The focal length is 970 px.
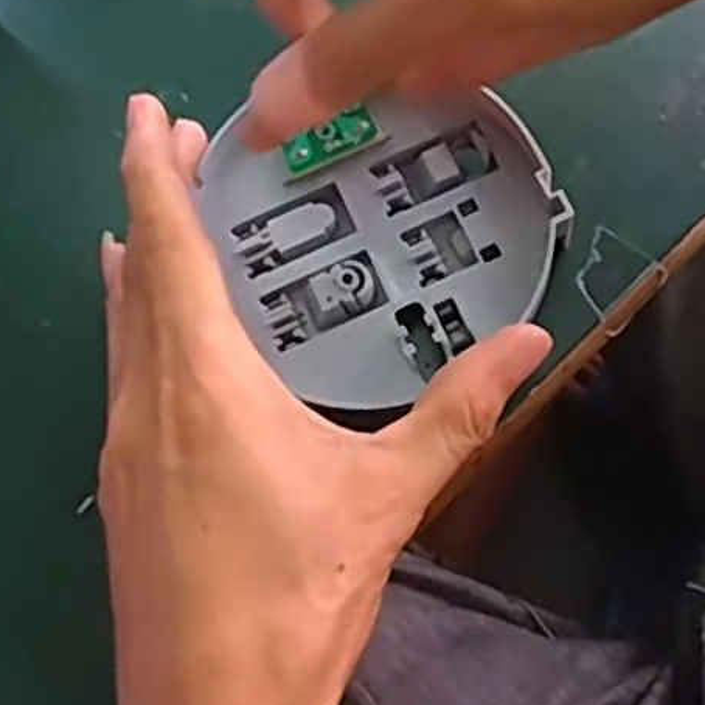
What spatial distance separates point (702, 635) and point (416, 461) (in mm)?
272

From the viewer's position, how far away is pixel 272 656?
218 millimetres

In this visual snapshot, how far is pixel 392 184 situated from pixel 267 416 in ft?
0.306

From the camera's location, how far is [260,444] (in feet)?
0.741

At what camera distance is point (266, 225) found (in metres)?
0.291

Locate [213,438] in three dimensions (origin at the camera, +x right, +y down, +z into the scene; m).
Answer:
(-0.031, 0.019, 0.224)

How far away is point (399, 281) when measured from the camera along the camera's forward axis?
28.1 cm

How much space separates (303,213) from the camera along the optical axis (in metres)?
0.290

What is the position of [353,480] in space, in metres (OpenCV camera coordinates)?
(0.001, 0.031, 0.236)

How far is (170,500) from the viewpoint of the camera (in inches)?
8.88

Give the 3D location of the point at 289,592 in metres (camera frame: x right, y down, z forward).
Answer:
(-0.013, 0.053, 0.221)

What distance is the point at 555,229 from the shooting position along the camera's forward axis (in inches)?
10.49

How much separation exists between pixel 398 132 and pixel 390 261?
0.138 ft

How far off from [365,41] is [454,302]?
82 millimetres

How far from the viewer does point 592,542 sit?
105.0 cm

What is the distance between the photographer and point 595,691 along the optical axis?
0.449 meters

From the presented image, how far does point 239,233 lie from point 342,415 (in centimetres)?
6.9
